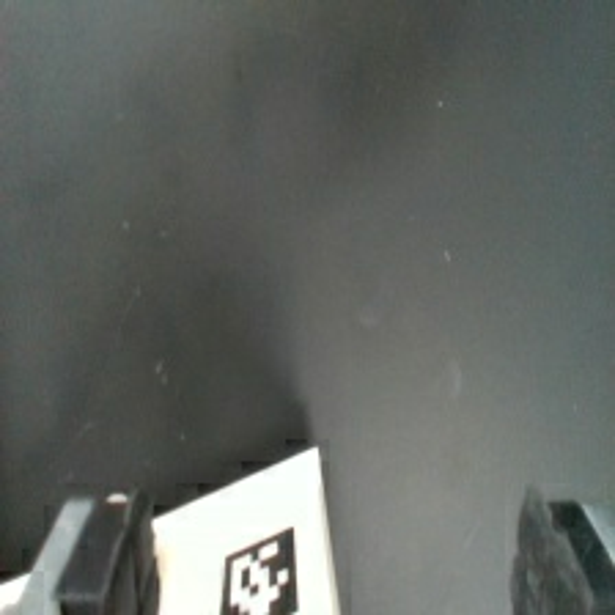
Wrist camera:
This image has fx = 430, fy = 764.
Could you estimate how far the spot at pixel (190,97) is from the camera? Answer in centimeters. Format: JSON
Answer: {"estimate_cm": 13}
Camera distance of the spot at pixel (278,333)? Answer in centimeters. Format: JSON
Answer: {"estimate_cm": 15}
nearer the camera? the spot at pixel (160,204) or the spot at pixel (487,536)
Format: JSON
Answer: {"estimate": "spot at pixel (160,204)"}
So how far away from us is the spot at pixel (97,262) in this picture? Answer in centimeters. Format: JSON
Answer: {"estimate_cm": 14}
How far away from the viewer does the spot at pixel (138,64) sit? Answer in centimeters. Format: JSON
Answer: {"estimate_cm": 13}
